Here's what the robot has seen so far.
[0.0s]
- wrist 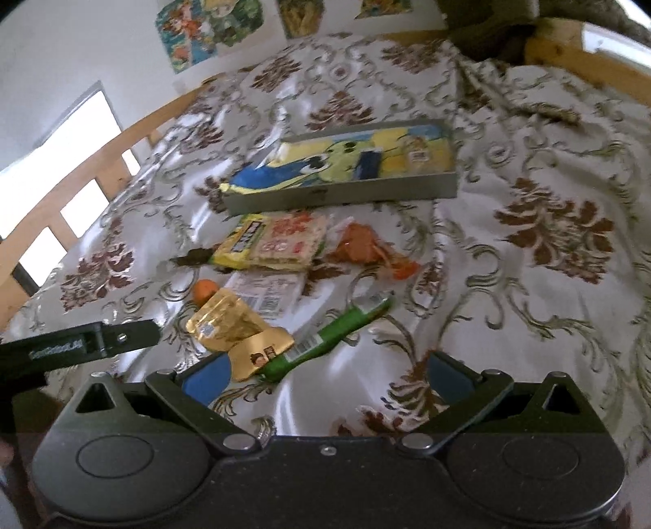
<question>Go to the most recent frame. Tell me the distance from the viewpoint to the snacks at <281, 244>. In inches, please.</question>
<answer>13.9 in</answer>
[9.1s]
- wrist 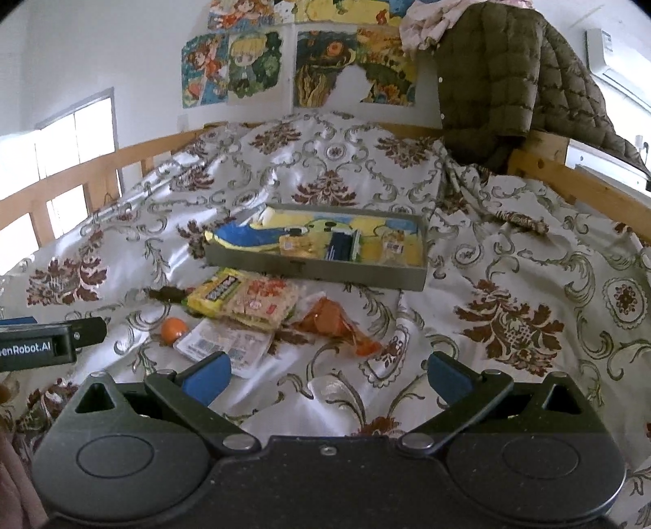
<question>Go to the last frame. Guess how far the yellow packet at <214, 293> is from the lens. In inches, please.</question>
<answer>15.1 in</answer>
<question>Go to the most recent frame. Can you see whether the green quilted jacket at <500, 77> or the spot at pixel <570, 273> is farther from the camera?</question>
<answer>The green quilted jacket at <500, 77></answer>
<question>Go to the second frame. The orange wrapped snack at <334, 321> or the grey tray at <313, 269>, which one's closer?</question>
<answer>The orange wrapped snack</answer>
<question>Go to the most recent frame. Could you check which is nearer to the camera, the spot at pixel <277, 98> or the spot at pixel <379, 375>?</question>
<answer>The spot at pixel <379, 375></answer>
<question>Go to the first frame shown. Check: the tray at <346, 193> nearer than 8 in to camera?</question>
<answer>No</answer>
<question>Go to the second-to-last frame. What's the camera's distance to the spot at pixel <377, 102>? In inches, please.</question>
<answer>25.3 in</answer>
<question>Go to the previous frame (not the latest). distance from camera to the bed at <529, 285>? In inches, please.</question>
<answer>9.7 in</answer>
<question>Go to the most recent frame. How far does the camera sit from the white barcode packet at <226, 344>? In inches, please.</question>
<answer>13.0 in</answer>
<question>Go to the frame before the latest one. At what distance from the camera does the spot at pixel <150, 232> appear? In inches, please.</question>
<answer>16.7 in</answer>
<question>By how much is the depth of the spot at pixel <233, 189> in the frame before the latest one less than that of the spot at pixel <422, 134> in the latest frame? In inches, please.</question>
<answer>26.2 in</answer>
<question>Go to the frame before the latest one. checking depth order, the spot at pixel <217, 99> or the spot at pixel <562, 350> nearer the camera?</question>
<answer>The spot at pixel <562, 350></answer>
